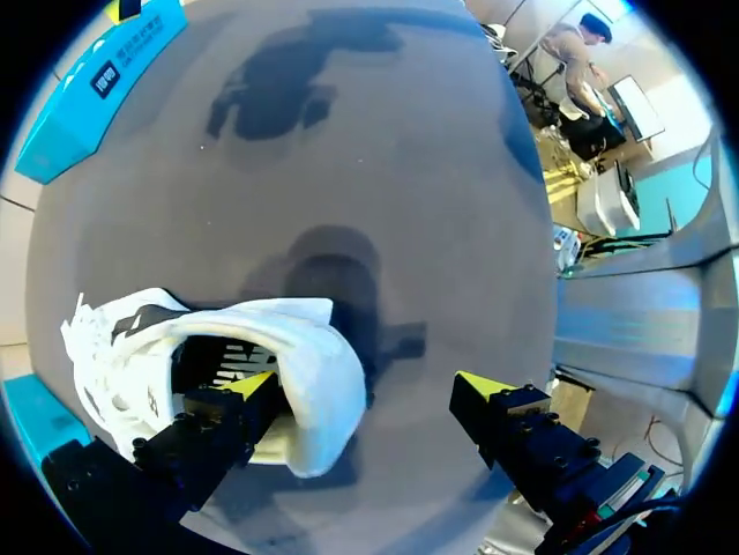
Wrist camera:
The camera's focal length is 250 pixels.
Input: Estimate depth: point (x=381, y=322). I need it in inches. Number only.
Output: 7.5
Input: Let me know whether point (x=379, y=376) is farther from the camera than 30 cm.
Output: Nope
